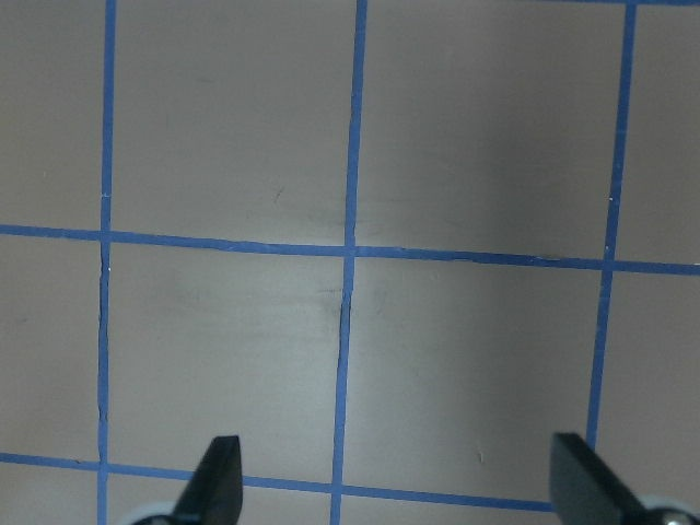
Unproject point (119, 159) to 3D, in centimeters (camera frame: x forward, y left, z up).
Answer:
(48.8, 22.7, 9.9)

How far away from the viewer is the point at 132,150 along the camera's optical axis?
48.6 cm

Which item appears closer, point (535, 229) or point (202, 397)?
point (535, 229)

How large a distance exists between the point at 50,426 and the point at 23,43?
14.97 inches

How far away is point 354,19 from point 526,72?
0.537 ft

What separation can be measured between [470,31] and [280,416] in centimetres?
40.5

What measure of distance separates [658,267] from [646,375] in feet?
0.34

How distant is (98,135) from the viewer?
487 mm

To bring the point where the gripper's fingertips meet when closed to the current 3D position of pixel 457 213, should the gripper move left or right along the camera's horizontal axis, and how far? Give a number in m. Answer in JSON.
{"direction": "right", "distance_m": 0.084}

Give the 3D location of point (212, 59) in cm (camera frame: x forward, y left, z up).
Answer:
(47.4, 13.3, 18.9)

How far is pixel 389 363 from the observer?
0.49 m

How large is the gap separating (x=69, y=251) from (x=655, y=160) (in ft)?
1.84

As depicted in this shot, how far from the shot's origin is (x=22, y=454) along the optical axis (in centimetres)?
52.0

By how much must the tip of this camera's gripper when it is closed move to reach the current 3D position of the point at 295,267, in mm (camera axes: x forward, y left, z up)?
(325, 68, 53)

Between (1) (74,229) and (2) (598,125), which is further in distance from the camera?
(1) (74,229)

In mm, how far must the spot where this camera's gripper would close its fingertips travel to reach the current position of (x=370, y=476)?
371

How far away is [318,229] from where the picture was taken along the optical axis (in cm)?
48.1

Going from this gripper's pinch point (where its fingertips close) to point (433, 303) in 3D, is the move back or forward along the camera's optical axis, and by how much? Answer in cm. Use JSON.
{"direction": "forward", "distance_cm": 32.0}

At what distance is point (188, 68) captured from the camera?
476 millimetres

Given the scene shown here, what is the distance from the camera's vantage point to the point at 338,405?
0.49 m

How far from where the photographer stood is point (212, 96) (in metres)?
0.48

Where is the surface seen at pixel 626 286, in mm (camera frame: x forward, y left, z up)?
(468, -251, -23)

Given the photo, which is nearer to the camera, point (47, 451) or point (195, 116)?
point (195, 116)

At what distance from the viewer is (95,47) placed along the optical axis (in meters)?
0.48

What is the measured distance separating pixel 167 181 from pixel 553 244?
0.37m
